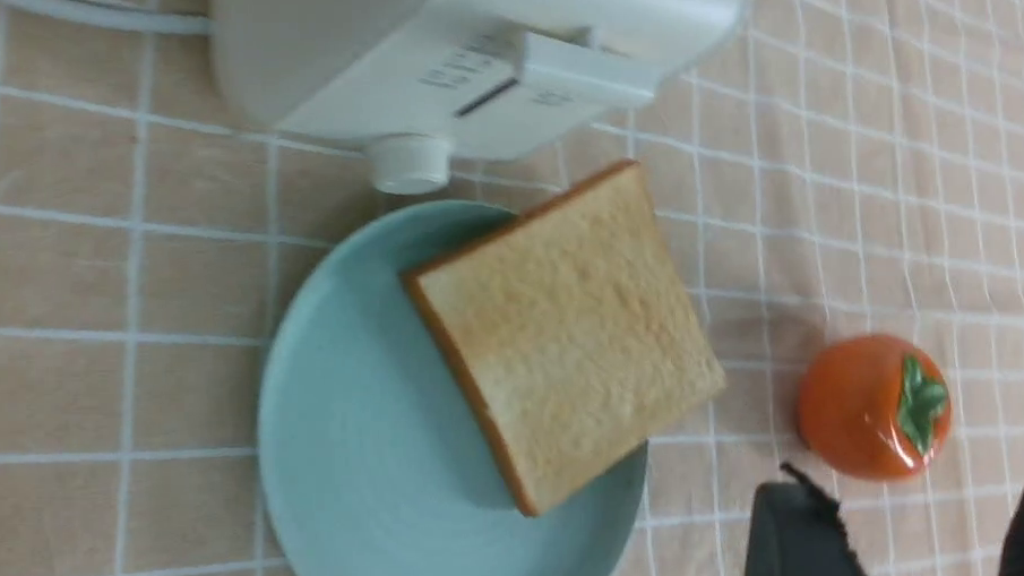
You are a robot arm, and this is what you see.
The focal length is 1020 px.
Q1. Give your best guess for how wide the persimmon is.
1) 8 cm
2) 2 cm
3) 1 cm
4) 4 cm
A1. 1)

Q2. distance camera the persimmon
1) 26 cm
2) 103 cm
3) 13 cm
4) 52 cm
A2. 4)

